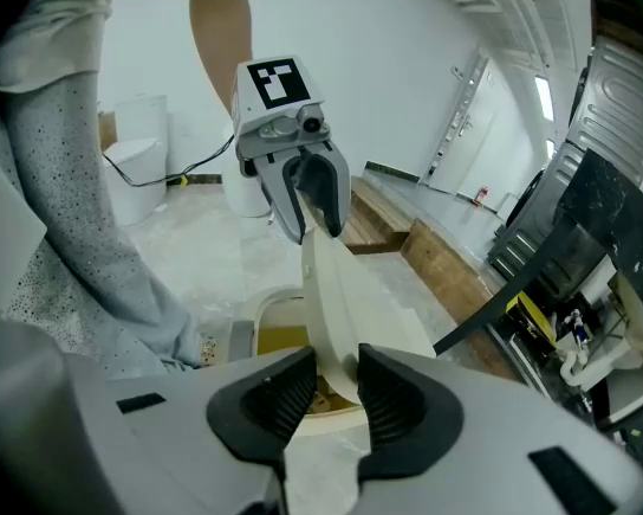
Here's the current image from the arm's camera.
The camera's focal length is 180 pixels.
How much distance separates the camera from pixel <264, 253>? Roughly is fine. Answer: 36 in
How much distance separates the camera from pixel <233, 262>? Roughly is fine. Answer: 33 in
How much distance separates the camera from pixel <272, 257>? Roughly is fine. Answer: 36 in
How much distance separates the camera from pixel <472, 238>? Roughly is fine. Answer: 46 in
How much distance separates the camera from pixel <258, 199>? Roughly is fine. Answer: 41 in
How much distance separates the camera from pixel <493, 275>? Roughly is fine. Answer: 31 in
